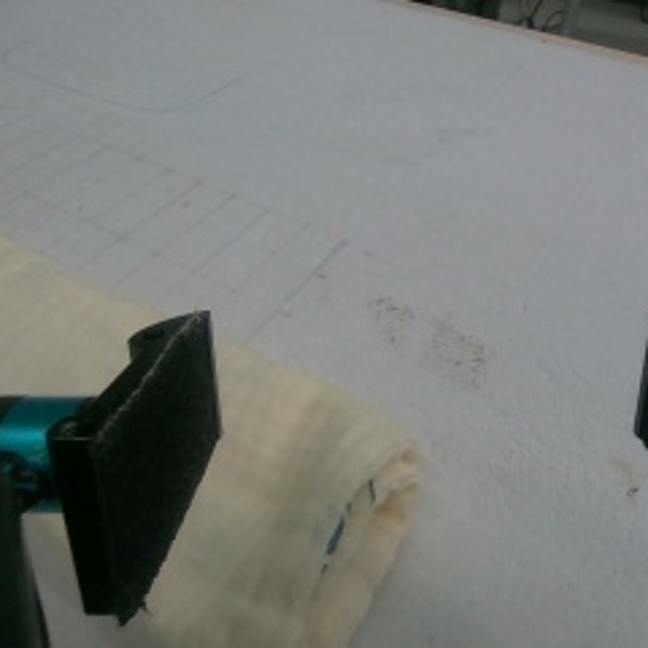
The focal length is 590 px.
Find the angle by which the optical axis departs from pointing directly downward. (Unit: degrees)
43
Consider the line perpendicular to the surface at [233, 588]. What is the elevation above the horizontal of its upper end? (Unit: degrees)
63
